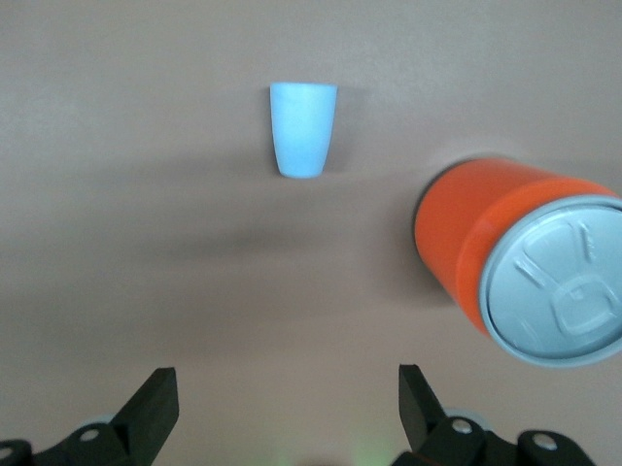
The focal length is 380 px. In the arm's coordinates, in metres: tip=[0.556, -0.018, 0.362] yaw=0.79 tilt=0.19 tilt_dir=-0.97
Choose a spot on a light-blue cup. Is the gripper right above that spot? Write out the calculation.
Light-blue cup: pixel (303, 106)
Where the gripper would land: (312, 199)
Error right in the picture ≈ -0.006 m
Error up in the picture ≈ 0.120 m
Picture right, in the arm's axes = (cos(yaw), sin(yaw)) = (cos(0.79), sin(0.79)) = (0.704, 0.710)
Picture up, in the arm's axes = (-sin(yaw), cos(yaw)) = (-0.710, 0.704)
Move = error right × picture right + error up × picture up = -0.006 × (0.704, 0.710) + 0.120 × (-0.710, 0.704) = (-0.089, 0.080) m
New position = tip + move = (0.556, -0.018) + (-0.089, 0.080) = (0.467, 0.062) m
Distance to move = √((-0.089)² + 0.080²) = 0.120 m
Lined up (within 0.02 m)? 0.120 ≥ 0.02, so no
